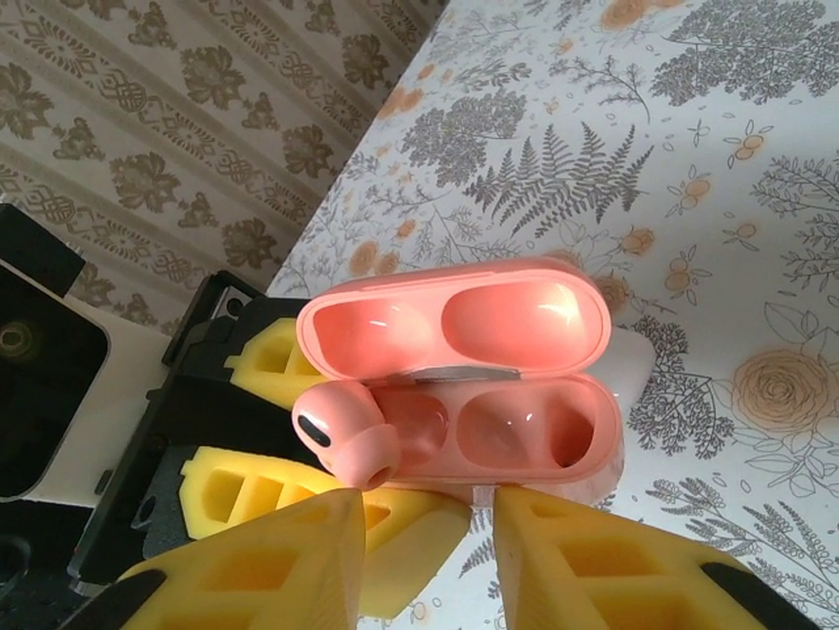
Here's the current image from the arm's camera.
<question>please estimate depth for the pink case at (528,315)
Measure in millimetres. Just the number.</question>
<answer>93</answer>
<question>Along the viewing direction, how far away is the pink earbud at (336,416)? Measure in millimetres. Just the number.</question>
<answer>94</answer>
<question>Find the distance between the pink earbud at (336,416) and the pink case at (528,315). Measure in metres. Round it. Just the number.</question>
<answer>0.04</answer>
